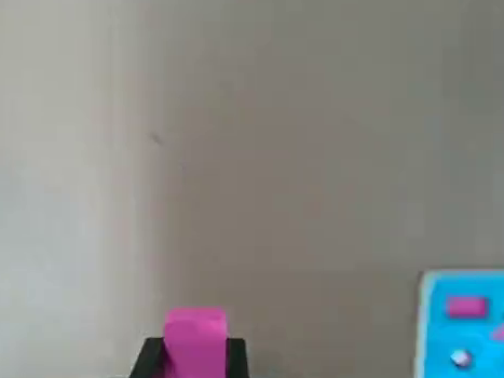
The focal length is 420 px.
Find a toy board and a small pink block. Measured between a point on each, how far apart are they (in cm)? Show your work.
Toy board: at (489, 351), depth ≈ 25.6 cm
Small pink block: at (460, 306), depth ≈ 25.2 cm
Gap in the image plane ≈ 3.6 cm
Depth gap = 25.6 - 25.2 = 0.4 cm
Distance = √(gap in the image plane² + depth gap²) = √(3.6² + 0.4²) = 3.6 cm
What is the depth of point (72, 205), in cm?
24.5
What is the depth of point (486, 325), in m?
0.254
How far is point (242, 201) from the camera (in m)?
0.244
